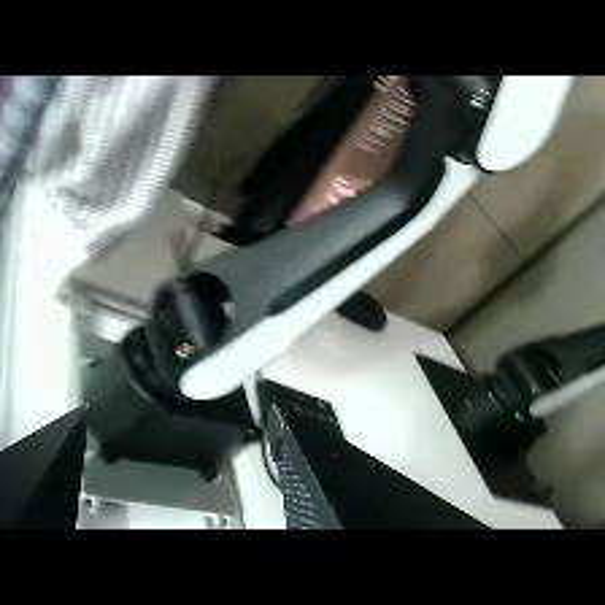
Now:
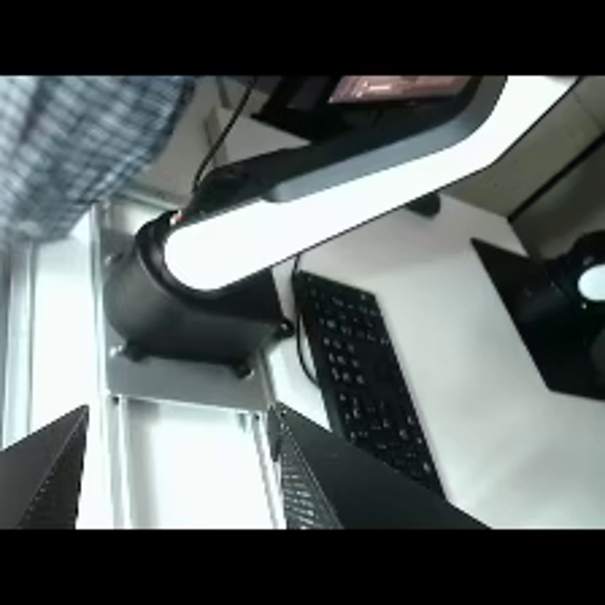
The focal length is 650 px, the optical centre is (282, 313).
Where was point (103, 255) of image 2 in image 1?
[82, 359]
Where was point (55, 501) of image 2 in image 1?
on the gripper
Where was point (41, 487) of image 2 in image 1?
on the gripper
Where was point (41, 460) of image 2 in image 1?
on the gripper
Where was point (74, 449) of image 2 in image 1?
on the gripper
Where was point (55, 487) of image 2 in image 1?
on the gripper
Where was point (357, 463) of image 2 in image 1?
on the gripper
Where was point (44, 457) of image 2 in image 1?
on the gripper
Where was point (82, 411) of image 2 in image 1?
on the gripper
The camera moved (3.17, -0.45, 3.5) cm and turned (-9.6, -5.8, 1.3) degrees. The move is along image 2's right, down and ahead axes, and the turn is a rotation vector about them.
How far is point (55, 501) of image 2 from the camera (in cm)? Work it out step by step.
Match in image 1: it moves with the camera, so can't triangulate
Depth ≈ 13.0 cm
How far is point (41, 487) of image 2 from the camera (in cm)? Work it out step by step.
Match in image 1: it moves with the camera, so can't triangulate
Depth ≈ 12.0 cm
